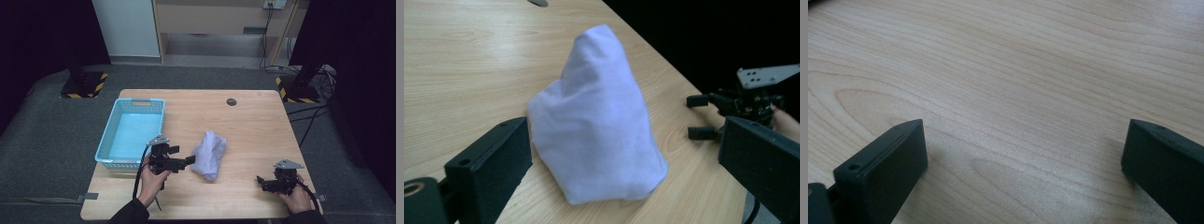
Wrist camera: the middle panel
Prompt: Measured side to side, is the cloth @ <599, 117> larger than 23 cm?
Response: no

